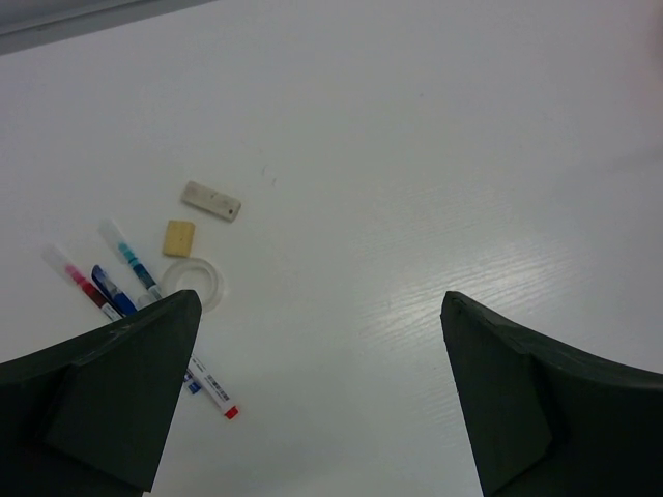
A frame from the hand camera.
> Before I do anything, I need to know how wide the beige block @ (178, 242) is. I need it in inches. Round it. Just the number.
1
